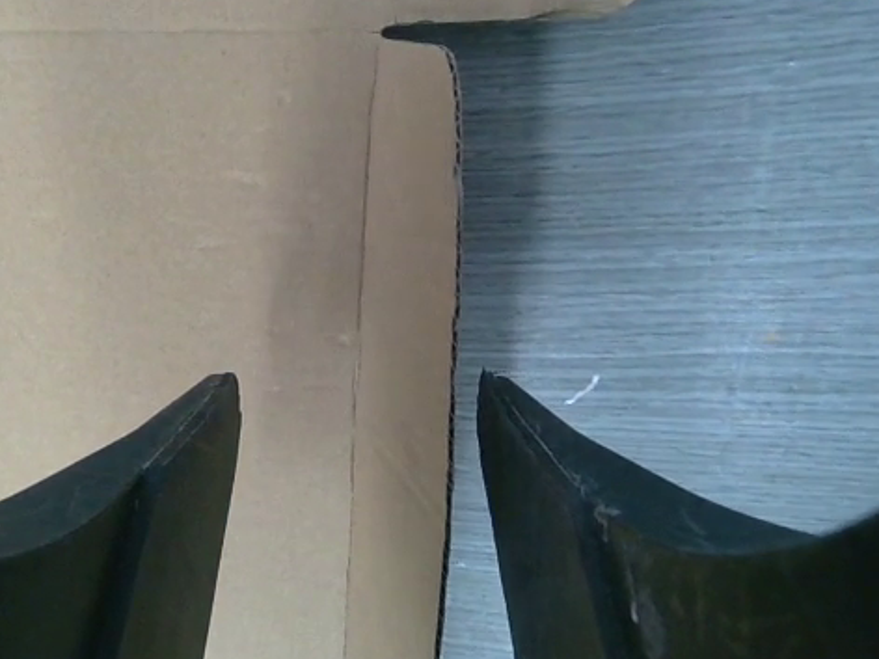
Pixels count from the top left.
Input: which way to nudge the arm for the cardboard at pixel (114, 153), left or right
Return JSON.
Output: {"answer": "left"}
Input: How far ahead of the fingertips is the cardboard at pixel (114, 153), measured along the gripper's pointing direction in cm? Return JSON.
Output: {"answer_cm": 8.2}
